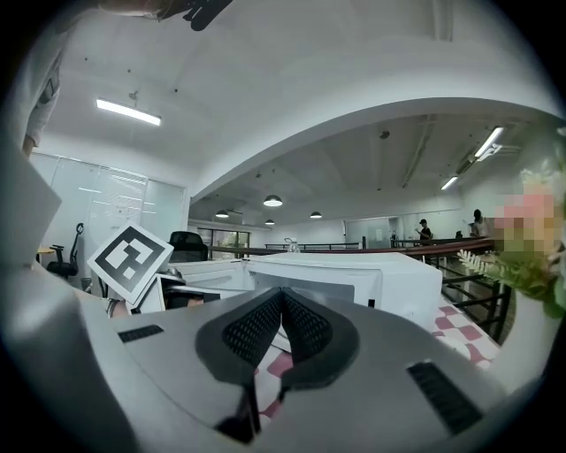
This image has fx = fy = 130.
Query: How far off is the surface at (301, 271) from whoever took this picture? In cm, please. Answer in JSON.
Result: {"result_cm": 27.5}
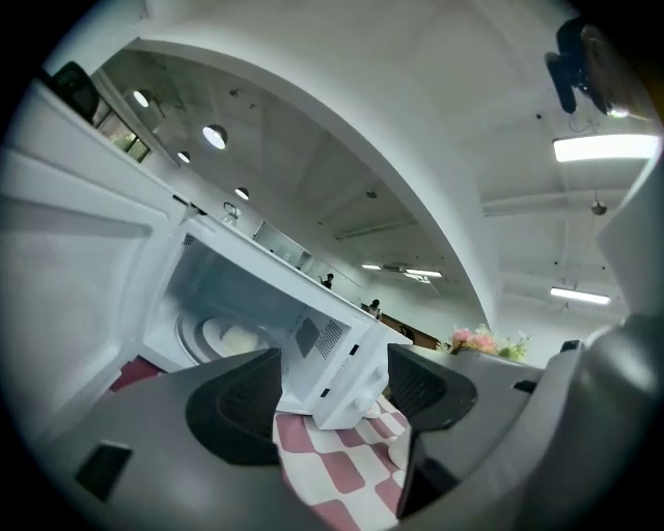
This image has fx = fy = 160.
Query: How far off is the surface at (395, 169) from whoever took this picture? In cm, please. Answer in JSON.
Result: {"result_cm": 114.5}
